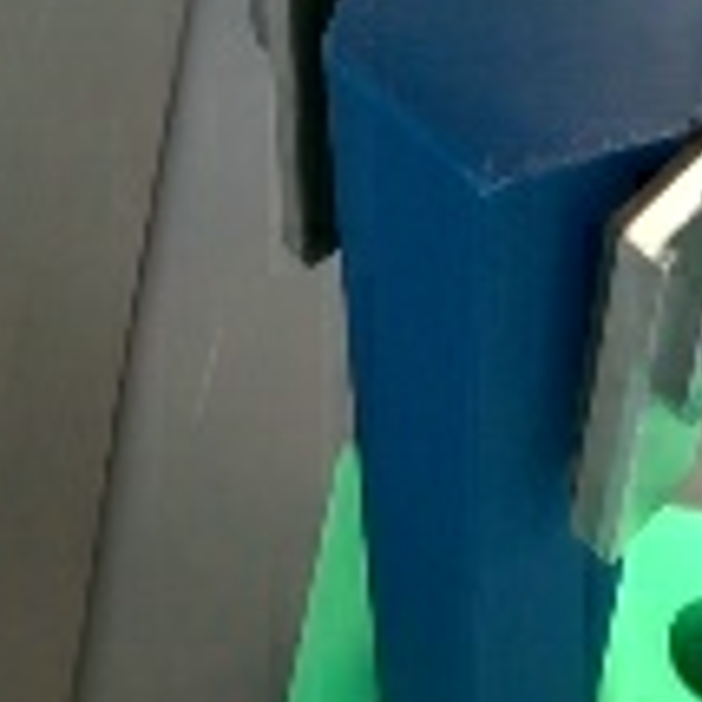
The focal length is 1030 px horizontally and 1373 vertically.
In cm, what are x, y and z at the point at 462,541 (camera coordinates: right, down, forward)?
(1.6, 2.1, 14.9)

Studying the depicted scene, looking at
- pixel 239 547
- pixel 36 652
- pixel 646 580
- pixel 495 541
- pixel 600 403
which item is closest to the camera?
pixel 600 403

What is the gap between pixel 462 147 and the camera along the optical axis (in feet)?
0.382

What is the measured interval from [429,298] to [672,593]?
0.132 meters

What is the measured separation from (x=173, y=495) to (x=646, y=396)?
0.219 metres

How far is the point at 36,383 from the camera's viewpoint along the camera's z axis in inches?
12.00

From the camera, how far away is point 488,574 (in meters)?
0.152

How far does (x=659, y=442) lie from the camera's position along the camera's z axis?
0.125m

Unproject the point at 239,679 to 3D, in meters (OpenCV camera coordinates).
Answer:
(-0.031, 0.069, 0.282)

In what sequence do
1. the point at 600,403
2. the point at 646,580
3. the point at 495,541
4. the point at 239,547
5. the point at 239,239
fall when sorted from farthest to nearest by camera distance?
1. the point at 239,239
2. the point at 239,547
3. the point at 646,580
4. the point at 495,541
5. the point at 600,403

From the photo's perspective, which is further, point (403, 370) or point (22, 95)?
point (22, 95)

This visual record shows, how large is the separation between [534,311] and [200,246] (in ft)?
0.850

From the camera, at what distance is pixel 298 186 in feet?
0.490

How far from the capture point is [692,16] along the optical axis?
0.129 m

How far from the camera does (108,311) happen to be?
0.338 meters

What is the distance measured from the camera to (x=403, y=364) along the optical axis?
140 millimetres

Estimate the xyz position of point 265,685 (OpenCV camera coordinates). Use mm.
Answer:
(-24, 70, 281)

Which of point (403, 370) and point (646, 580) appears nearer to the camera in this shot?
point (403, 370)

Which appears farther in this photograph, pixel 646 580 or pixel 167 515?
pixel 167 515

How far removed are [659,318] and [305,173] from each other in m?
0.057

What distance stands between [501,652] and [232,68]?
0.292 m

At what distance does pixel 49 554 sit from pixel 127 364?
0.230 feet

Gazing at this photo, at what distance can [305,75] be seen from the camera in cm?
14.3
